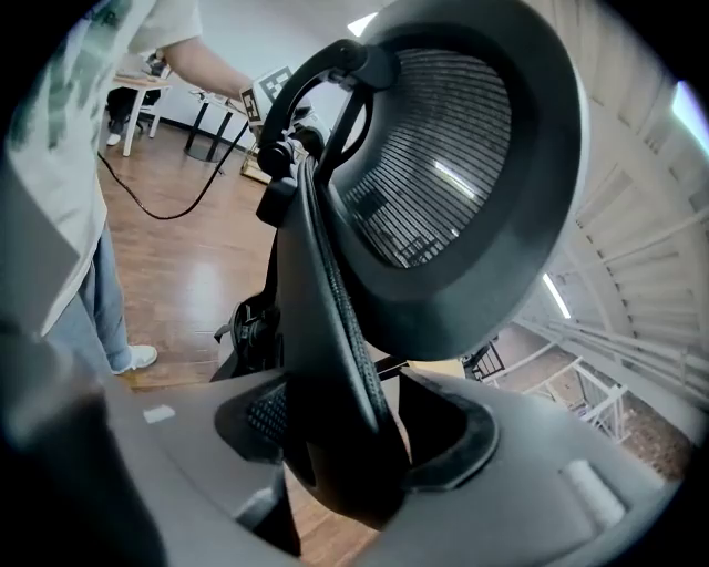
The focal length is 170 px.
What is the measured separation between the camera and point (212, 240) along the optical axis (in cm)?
108.9

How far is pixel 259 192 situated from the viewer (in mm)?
1924

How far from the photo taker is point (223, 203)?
1.358 metres

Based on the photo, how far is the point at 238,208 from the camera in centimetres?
149.7

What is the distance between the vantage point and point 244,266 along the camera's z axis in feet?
4.028

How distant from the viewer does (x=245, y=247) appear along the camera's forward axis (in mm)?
1329

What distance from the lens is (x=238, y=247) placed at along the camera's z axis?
4.185 ft

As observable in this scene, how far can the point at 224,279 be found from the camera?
1.038m

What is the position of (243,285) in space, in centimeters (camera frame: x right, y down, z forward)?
(-86.7, 1.5, 113.5)

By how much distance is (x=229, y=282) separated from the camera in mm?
1061
